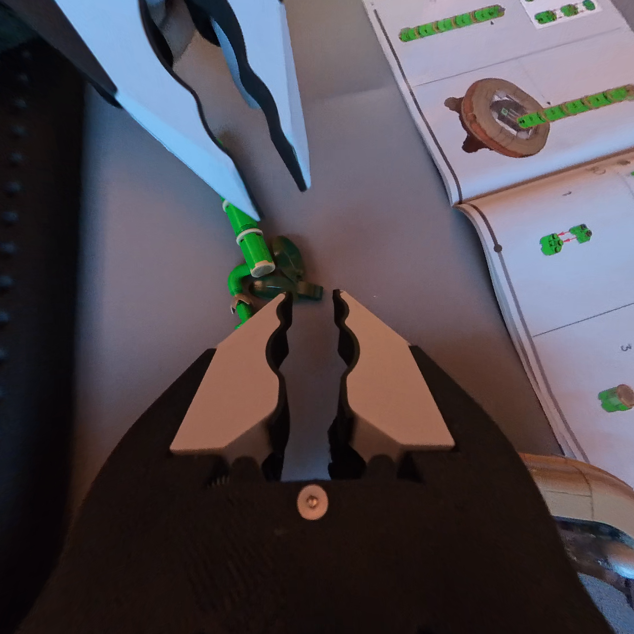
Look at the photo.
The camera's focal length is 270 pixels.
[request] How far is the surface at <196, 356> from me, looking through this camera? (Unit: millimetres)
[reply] 167 mm.
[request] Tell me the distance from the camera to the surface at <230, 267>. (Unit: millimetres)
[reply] 177 mm.
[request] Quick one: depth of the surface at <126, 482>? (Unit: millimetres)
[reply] 57 mm.
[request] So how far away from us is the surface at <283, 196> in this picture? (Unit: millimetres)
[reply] 186 mm.
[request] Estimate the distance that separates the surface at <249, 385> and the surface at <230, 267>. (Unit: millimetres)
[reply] 117 mm.
